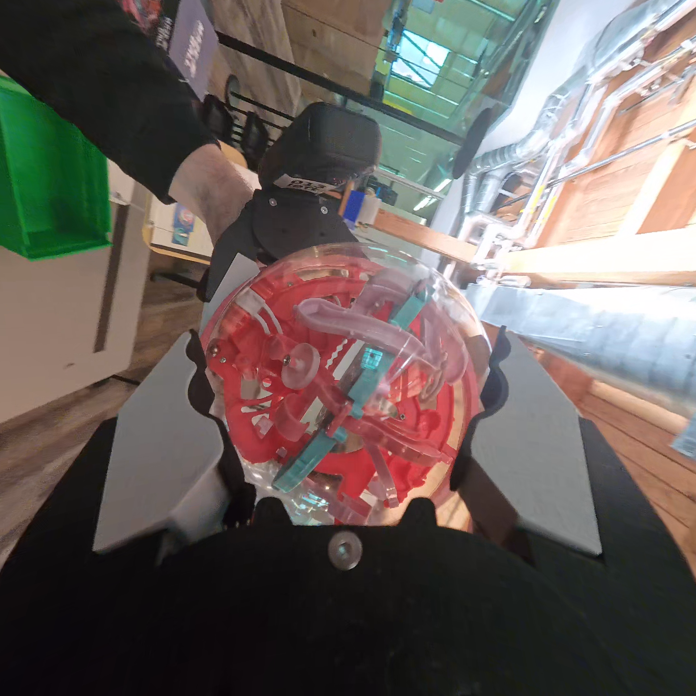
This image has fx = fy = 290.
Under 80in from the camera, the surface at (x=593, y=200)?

no

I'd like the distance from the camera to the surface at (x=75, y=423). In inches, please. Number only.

79.5

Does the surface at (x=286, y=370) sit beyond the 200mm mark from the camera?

no

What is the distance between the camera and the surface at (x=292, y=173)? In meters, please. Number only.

0.176

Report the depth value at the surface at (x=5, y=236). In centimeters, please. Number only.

56.8

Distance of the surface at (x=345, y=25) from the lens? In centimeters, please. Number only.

274.9

